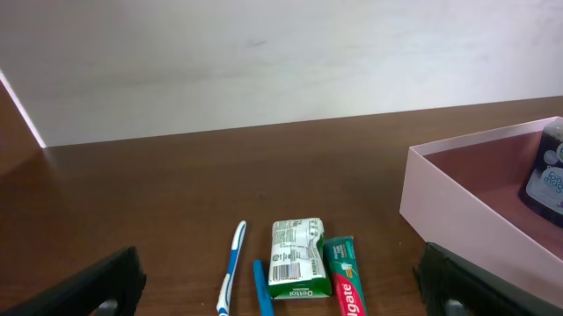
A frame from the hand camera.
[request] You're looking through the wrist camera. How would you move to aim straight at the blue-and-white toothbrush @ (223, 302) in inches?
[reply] Left by 2.1 in and down by 6.2 in.
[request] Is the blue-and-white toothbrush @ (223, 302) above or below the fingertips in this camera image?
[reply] Below.
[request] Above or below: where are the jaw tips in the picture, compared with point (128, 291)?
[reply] Above.
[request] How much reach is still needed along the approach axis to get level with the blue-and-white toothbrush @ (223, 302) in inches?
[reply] 4.0 in.
